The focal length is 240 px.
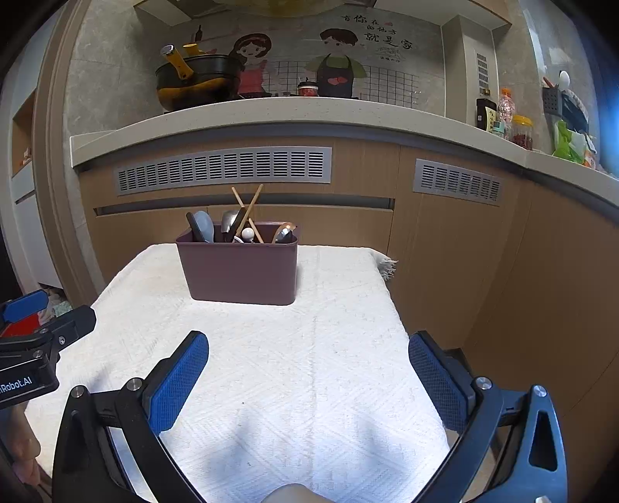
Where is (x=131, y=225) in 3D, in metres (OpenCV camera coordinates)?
(-0.511, -0.108, 0.546)

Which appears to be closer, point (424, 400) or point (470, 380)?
point (470, 380)

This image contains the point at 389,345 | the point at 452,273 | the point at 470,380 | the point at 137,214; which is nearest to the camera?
the point at 470,380

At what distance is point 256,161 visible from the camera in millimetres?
477

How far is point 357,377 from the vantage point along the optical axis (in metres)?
0.251

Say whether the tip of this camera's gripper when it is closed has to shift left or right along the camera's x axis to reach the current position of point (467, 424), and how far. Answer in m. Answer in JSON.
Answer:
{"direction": "right", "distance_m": 0.050}

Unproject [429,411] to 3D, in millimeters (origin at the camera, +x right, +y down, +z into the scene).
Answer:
(134, 164, 200)

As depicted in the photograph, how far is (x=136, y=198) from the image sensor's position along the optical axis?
1.669 feet

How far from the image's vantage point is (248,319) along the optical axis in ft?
1.098

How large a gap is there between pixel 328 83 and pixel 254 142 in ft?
2.187

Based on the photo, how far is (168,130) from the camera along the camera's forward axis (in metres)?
0.412

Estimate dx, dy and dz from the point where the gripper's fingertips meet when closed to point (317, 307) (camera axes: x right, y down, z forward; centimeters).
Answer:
(1.3, 3.2, 23.5)

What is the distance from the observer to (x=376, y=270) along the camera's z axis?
466 millimetres

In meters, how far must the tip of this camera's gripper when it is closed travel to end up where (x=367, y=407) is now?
0.157

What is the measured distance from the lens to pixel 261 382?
24.1 cm

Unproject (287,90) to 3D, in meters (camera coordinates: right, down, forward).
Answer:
(-0.091, -0.751, 0.841)

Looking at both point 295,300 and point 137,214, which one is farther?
point 137,214

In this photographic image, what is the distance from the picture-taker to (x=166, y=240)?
0.567 m

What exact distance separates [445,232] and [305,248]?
0.366 meters

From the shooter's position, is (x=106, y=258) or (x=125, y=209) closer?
(x=125, y=209)

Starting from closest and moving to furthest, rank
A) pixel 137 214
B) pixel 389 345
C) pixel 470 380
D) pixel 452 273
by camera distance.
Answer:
1. pixel 470 380
2. pixel 389 345
3. pixel 137 214
4. pixel 452 273

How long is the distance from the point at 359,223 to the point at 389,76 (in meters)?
0.821

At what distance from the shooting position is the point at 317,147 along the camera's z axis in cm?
46.2

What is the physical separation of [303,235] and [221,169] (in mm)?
246

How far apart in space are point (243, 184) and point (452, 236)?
1.767ft

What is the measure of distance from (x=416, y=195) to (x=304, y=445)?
53.1cm

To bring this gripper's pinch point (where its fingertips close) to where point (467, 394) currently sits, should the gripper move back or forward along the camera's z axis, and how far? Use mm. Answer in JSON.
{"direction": "back", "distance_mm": 72}
